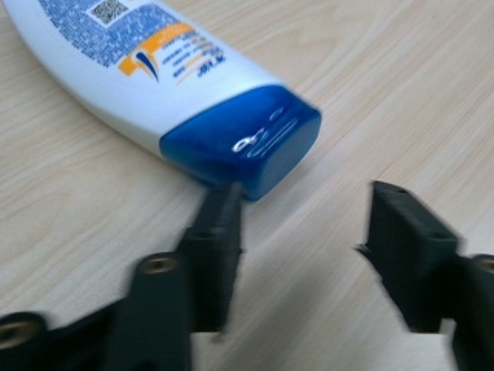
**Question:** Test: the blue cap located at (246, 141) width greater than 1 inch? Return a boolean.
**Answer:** True

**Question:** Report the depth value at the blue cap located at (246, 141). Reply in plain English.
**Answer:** Along the camera's viewing axis, the blue cap located at (246, 141) is 11.9 centimetres out.

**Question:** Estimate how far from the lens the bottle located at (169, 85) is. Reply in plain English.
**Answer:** The bottle located at (169, 85) is at a depth of 12.5 centimetres.

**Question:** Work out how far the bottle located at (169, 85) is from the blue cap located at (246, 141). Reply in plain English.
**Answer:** The 3D distance between the bottle located at (169, 85) and the blue cap located at (246, 141) comes to 3.7 centimetres.

